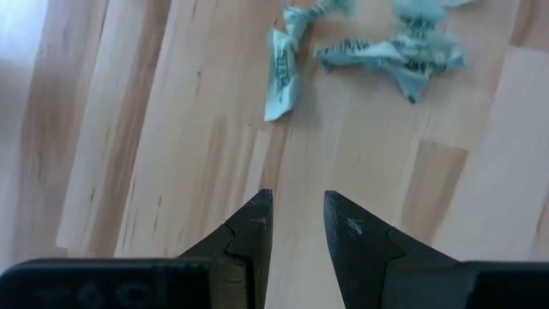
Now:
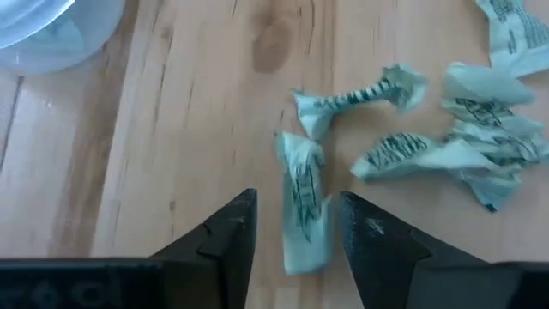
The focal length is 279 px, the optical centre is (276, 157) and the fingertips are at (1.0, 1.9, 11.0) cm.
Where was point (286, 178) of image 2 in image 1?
[271, 61]
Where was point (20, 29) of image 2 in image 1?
out of view
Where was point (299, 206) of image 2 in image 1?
[278, 79]
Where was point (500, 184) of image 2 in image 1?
[414, 78]
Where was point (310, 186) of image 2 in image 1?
[285, 65]
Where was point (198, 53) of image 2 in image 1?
out of view
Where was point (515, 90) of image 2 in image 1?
[433, 10]
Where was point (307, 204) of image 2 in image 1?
[282, 77]
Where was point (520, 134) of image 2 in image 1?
[441, 46]
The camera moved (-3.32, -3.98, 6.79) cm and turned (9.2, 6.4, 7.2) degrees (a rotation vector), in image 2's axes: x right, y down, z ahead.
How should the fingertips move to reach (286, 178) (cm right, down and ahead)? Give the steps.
Same point in image 1: (271, 61)
Lens distortion: small
With the camera's turn undone = (271, 61) rotated by (-9.2, -6.4, -7.2) degrees = (232, 111)
Parallax in y = 111 - 178 = -67 px
Pixels from centre = 111 - 157 = -46 px
Depth = (focal length × move down - pixels from centre × move ahead) / parallax = (279 × (-3.98) - (-46) × 6.79) / (-67) = (-1110.42 - (-312.34)) / (-67) = -798.08 / (-67) = 11.9 cm
Right of the camera = (x - centre x) × depth / focal length = (286 - 276) × 11.9 / 279 = 0.4 cm
Down from the camera = (y - centre y) × depth / focal length = (178 - 157) × 11.9 / 279 = 0.9 cm
Offset = (right, down, depth) - fingertips = (0.4, 0.9, 11.9) - (1.0, 1.9, 11.0) = (-0.6, -1.0, 0.9) cm
Would the fingertips close on that exact spot? maybe
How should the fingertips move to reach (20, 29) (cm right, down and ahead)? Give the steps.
Same point in image 1: out of view, so can't triangulate
Estimated depth ≈ 9.7 cm
Right of the camera ≈ -9.1 cm
Down from the camera ≈ -4.5 cm
Offset = (right, down, depth) - fingertips = (-9.1, -4.5, 9.7) - (1.0, 1.9, 11.0) = (-10.1, -6.4, -1.3) cm
Would the fingertips close on that exact spot? no
